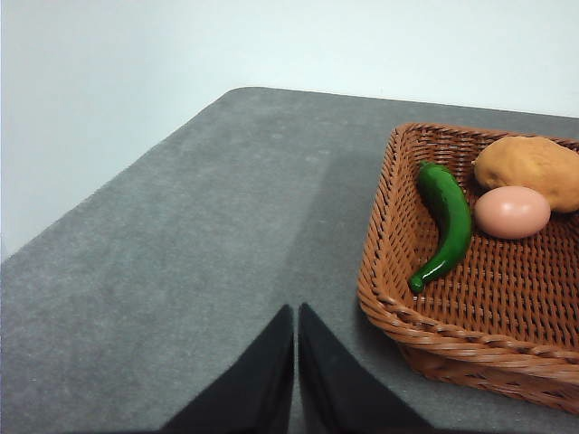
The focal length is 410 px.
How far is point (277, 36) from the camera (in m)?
0.68
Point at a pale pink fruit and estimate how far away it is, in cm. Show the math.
Location: (511, 212)
Opposite edges: (512, 186), (512, 239)
Size in pixels = 239 − 186 = 53 px
Actual size ≈ 4.4 cm
Distance = focal length × actual size / size in pixels = 410 × 4.4 / 53 = 34.0 cm
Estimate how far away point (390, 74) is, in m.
0.68
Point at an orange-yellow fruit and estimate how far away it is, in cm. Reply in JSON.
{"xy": [528, 166], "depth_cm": 35.1}
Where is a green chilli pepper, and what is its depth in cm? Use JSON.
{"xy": [448, 221], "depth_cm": 32.6}
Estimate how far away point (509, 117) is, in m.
0.65
